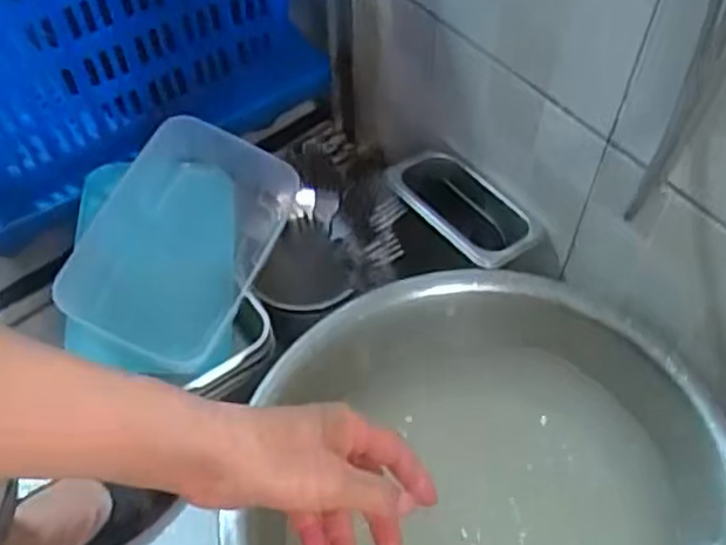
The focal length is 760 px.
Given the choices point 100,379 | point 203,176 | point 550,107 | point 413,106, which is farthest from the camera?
point 413,106

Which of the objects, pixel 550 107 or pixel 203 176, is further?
pixel 203 176

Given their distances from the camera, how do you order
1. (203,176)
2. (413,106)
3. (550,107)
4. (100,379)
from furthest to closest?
(413,106) > (203,176) > (550,107) > (100,379)

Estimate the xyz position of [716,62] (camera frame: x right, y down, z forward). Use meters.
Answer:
(0.266, -0.158, 0.559)

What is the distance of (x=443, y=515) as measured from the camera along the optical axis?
0.723m

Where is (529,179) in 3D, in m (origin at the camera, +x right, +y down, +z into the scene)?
(0.186, -0.103, 0.842)

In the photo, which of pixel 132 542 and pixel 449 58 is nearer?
pixel 132 542

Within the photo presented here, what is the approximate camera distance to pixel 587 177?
2.424 feet

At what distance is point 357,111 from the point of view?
3.577ft

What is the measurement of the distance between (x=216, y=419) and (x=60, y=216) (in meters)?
0.533

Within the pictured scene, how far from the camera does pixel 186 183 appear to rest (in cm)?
80.6

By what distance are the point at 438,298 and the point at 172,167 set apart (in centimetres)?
30.1

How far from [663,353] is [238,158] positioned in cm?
46.4

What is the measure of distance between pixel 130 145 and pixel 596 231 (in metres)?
0.498

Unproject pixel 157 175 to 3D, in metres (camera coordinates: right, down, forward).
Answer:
(-0.207, -0.098, 0.798)

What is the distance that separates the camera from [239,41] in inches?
33.87

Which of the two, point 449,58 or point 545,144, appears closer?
point 545,144

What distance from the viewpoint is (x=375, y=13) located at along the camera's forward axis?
874 millimetres

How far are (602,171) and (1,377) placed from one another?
0.552m

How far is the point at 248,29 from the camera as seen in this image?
86.3cm

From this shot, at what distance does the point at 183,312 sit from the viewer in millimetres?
803

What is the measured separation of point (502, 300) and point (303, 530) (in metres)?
0.381

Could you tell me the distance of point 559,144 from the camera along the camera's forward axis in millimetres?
753
